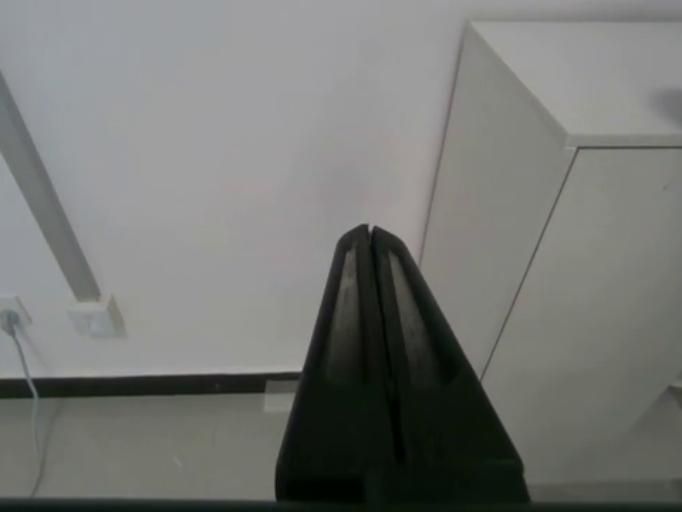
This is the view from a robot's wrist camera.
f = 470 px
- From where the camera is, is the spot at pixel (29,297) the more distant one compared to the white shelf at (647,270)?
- Yes
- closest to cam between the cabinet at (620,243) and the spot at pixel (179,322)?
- The cabinet at (620,243)
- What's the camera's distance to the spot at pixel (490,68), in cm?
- 52.5cm
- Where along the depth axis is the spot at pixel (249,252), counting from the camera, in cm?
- 83.7cm
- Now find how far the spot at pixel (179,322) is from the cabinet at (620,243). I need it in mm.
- 795mm
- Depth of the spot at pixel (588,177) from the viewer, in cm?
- 38.9cm
